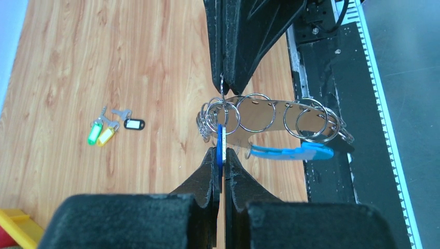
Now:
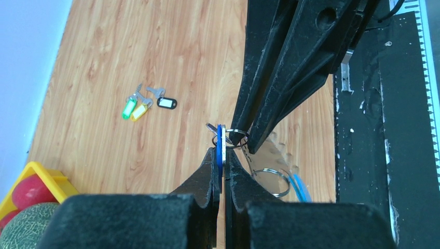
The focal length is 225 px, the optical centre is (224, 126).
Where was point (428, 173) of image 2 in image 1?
[385, 167]
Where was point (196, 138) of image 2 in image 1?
[168, 157]
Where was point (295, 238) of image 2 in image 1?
on the gripper
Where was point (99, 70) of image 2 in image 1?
[58, 96]
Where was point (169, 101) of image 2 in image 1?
[137, 122]
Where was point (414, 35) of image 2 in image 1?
[358, 42]
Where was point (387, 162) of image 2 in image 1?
[349, 161]
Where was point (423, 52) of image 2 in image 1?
[367, 57]
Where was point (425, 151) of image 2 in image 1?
[380, 147]
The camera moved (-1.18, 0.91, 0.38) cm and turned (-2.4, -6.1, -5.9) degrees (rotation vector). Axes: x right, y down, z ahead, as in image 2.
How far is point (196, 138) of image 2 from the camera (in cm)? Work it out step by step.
In image 1: (168, 157)
Lens distortion: small
With the camera's turn undone = (168, 157) rotated by (2.4, 6.1, 5.9) degrees = (191, 142)
Disparity in x = 191 - 196 = -5 px, too small to triangulate
Estimated depth ≈ 42.0 cm
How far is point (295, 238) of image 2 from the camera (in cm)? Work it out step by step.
In image 1: it moves with the camera, so can't triangulate
Estimated depth ≈ 3.2 cm
